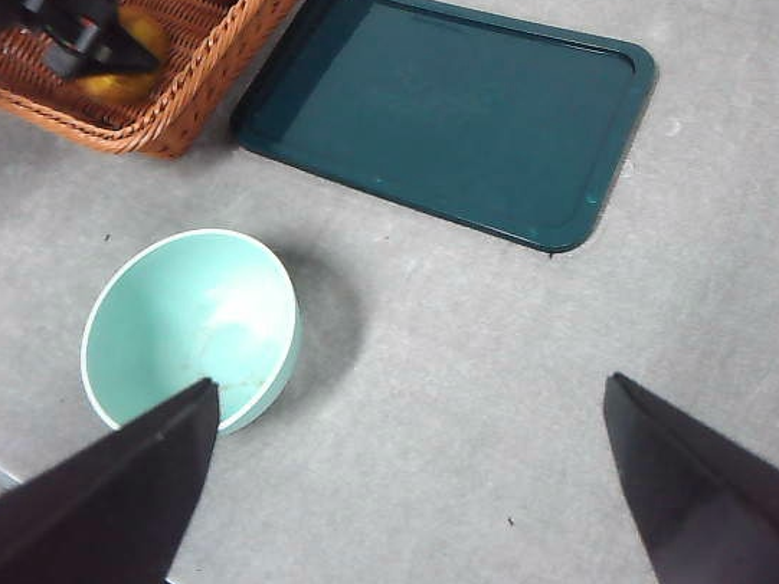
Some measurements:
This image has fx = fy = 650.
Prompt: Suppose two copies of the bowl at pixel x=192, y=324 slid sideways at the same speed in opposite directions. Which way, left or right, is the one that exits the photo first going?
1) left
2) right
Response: 1

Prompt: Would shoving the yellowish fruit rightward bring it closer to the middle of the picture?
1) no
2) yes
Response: 2

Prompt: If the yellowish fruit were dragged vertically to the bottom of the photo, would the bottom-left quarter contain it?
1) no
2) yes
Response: 2

